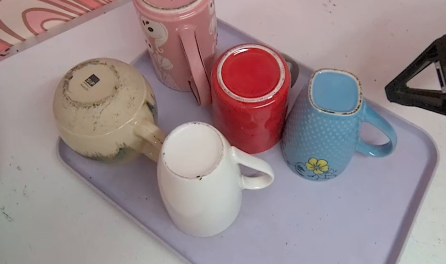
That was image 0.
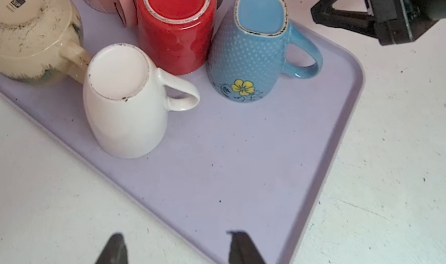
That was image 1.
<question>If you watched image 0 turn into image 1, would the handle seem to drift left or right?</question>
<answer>left</answer>
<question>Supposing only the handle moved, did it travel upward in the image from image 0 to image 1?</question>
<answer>yes</answer>
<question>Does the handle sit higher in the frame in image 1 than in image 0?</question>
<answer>yes</answer>
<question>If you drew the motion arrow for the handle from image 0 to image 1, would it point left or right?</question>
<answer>left</answer>
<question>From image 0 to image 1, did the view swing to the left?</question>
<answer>no</answer>
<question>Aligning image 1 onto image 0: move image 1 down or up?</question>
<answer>down</answer>
